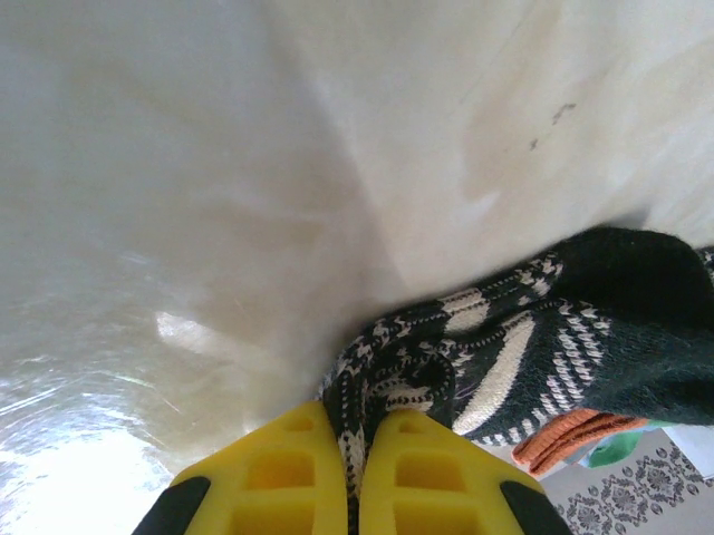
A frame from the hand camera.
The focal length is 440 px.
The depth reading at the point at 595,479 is 67 cm.
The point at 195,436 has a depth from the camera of 9 cm.
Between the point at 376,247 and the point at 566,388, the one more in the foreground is the point at 376,247.
